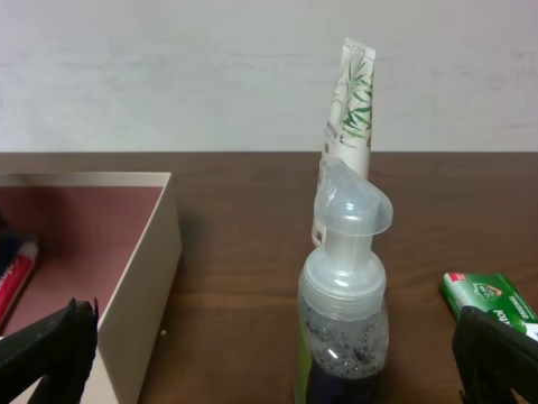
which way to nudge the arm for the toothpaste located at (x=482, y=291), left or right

Right, that's it.

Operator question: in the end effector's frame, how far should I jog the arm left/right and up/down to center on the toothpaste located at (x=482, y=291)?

Go 173 millimeters to the right and 123 millimeters down.

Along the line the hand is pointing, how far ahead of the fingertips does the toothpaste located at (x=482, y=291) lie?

Approx. 172 millimeters.

